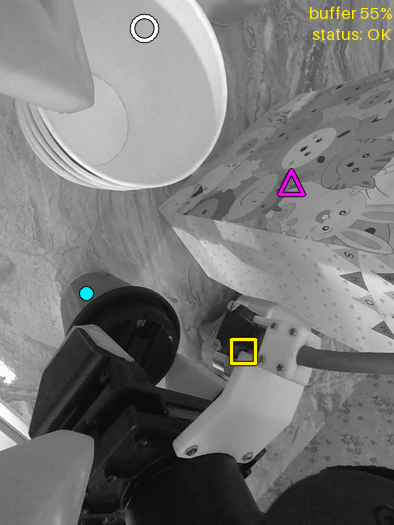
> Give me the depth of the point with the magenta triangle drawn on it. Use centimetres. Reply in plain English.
Close to 22.9 centimeters.
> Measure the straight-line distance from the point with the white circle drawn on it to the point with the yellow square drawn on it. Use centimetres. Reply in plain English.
Around 16.0 centimeters.
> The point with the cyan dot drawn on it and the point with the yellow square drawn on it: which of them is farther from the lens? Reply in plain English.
I'd go with the point with the cyan dot drawn on it.
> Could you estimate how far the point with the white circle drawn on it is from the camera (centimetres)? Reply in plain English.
That's 15.6 centimeters.
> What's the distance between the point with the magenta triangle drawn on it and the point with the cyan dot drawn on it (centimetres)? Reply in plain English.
I get 17.8 centimeters.
